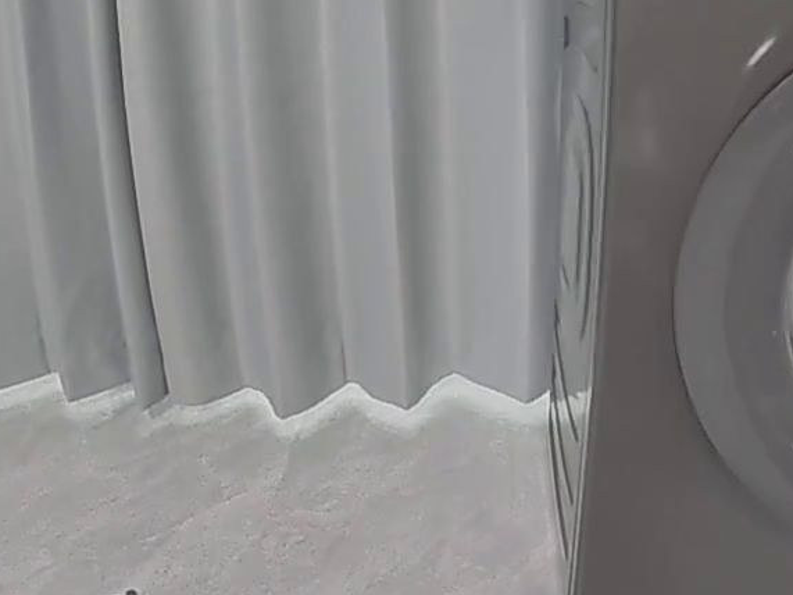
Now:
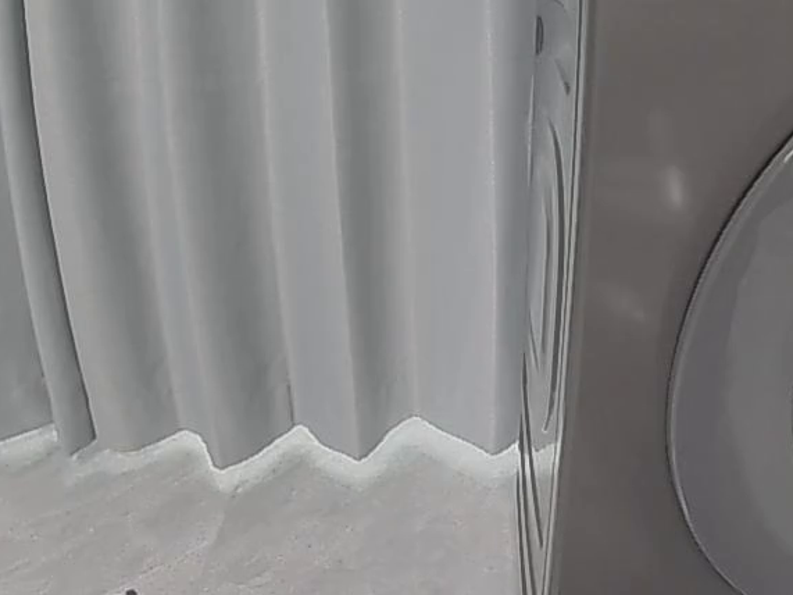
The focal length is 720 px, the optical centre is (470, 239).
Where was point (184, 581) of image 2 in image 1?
[258, 508]
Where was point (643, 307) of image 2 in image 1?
[655, 228]
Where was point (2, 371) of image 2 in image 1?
[81, 336]
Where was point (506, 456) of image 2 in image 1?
[537, 404]
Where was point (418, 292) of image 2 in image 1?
[459, 257]
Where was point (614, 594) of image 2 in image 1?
[638, 470]
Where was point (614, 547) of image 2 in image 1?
[637, 427]
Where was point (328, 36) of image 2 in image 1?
[384, 35]
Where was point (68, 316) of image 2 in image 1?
[148, 282]
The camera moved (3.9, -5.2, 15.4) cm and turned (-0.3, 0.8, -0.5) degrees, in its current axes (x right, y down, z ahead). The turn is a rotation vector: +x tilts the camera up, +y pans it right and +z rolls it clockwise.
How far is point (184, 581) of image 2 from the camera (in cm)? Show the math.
Same point in image 1: (258, 508)
Lens distortion: too large to triangulate
Depth by eye ~ 82.8 cm
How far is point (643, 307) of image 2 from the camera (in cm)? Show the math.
Same point in image 1: (655, 228)
Lens distortion: small
Corrected for the turn = (655, 228) rotated by (0.3, -0.8, 0.5) degrees = (644, 226)
Parallax in y = 226 - 307 = -81 px
Pixels from centre = 226 - 239 = -13 px
Depth = (focal length * move down - pixels from centre * move ahead) / parallax = (720 * (-5.2) - (-13) * 15.4) / (-81) = (-3744 - (-200.2)) / (-81) = -3543.8 / (-81) = 43.8 cm
